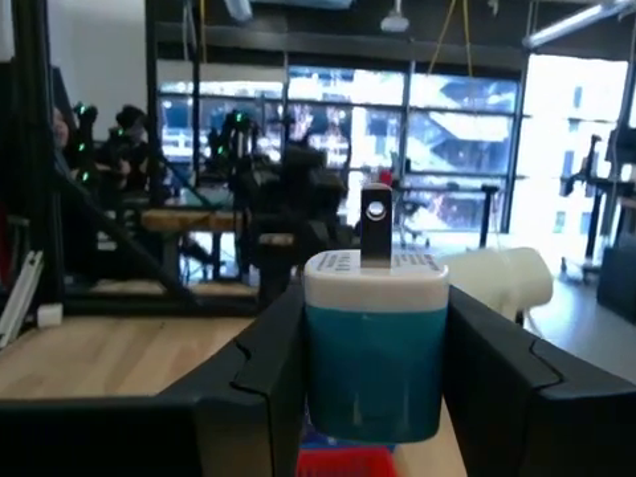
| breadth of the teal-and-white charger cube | 2.6 cm |
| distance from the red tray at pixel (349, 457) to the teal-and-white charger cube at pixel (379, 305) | 29.8 cm |
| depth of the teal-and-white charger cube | 8.4 cm |
